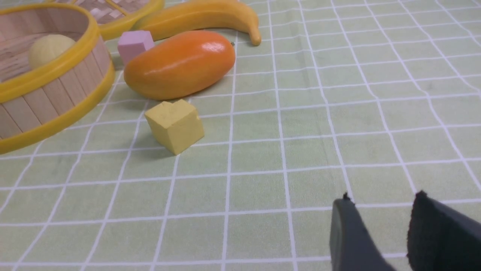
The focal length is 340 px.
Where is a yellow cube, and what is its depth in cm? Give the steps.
Position in the image: (174, 121)
Edges: (163, 101), (188, 147)
Size in pixels = √((188 - 163)² + (147 - 101)²) = 52 px
Real size ≈ 4.9 cm
Depth = focal length × real size / size in pixels = 340 × 4.9 / 52 = 32.0 cm
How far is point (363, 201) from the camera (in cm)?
26.4
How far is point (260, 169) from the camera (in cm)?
29.8
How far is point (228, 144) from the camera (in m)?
0.325
